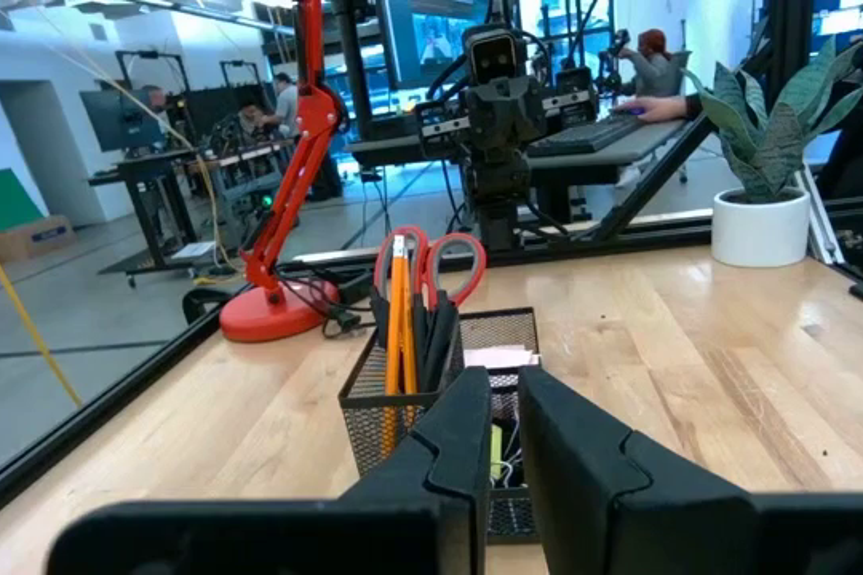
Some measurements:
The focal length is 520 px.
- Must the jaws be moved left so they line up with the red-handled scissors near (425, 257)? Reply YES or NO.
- YES.
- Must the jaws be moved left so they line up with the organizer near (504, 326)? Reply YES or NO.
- NO.
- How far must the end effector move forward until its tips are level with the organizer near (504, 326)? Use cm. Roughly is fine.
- ~29 cm.
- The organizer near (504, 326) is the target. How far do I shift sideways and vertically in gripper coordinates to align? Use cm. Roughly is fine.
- 3 cm to the right and 12 cm down.
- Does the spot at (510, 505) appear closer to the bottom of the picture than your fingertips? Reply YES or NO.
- YES.
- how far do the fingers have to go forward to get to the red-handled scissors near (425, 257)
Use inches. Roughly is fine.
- ~9 in.
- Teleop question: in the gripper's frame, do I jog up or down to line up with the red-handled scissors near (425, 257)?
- Down.
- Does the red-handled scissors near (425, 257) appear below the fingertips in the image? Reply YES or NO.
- NO.
